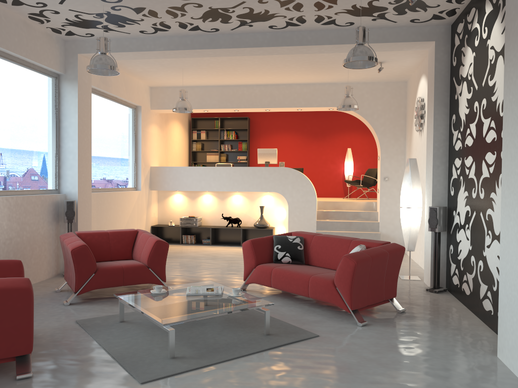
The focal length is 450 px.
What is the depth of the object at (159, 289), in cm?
446.0
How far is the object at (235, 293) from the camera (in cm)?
438.1
